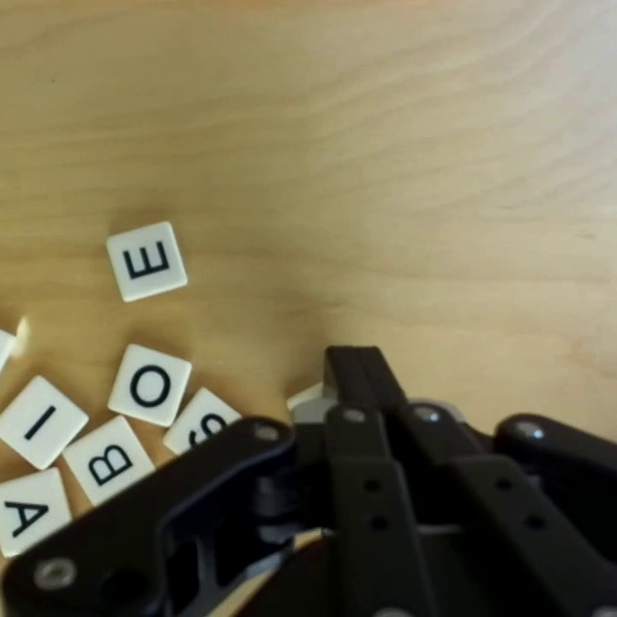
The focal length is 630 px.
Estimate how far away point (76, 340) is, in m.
0.174
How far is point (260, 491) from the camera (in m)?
0.117
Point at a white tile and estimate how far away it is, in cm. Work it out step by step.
Location: (39, 422)
Opposite edges: (16, 450), (64, 394)
Apparent size = √((64 - 16)² + (450 - 394)²) = 74 px
True size ≈ 1.9 cm
Depth = focal length × true size / apparent size = 630 × 1.9 / 74 = 16.2 cm
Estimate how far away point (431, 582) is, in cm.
8.1
